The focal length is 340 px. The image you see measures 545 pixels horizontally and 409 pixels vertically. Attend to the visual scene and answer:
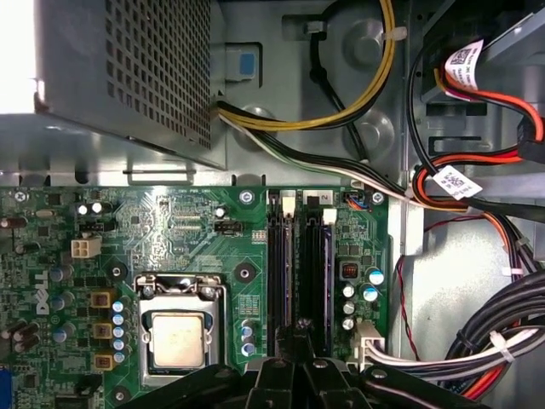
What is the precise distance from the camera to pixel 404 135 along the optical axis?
0.19 meters

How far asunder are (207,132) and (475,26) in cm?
11.3

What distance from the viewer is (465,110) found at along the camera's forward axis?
0.19 metres

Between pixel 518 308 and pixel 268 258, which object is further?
pixel 268 258

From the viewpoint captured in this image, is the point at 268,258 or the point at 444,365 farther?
the point at 268,258

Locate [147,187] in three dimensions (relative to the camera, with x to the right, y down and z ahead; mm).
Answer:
(-71, -12, 192)

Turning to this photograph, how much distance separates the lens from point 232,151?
198 millimetres

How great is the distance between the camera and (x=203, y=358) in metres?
0.19

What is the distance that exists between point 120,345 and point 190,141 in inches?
5.15

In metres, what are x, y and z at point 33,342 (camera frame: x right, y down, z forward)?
(-0.139, 0.078, 0.196)

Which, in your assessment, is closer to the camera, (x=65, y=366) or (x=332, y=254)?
(x=332, y=254)

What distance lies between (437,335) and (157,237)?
0.18 m

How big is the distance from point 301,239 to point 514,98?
0.348 ft

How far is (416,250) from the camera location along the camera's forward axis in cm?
19.2

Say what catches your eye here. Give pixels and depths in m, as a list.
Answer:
- motherboard (187, 230): 0.192 m

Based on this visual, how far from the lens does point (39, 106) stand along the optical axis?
49mm

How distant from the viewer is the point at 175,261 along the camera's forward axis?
19.3 cm

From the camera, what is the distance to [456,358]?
0.476ft
